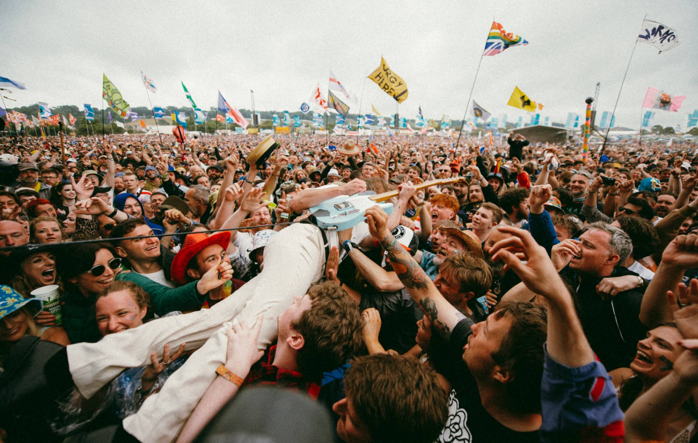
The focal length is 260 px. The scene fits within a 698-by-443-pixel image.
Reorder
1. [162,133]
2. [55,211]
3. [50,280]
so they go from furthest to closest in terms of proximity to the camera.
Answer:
[162,133], [55,211], [50,280]

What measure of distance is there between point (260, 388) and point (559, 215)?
4440 mm

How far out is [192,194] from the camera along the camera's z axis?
521 cm

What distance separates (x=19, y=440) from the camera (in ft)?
4.43

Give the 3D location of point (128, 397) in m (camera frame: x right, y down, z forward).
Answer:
(-1.38, 1.10, 1.61)

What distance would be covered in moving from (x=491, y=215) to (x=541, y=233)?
95 cm

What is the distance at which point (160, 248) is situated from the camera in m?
2.86

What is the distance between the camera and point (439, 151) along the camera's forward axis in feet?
71.2

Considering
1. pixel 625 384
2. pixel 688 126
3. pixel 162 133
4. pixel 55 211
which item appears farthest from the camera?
pixel 162 133

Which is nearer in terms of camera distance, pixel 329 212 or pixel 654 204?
pixel 329 212

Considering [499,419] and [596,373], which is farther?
[499,419]

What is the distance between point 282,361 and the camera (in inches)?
65.7

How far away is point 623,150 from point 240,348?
113 ft

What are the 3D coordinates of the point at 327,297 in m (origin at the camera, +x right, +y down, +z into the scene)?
(-0.15, 0.53, 1.81)

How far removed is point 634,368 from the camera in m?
1.69

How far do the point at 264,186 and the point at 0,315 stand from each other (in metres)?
2.43

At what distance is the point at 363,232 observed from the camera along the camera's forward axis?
304 cm

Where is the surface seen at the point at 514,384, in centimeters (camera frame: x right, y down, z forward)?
(88, 87, 137)

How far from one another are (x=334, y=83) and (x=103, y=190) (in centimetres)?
1339

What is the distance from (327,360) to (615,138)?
86297 mm

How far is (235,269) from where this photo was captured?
3.09m

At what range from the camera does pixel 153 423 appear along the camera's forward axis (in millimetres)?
1242

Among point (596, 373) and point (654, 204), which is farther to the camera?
point (654, 204)
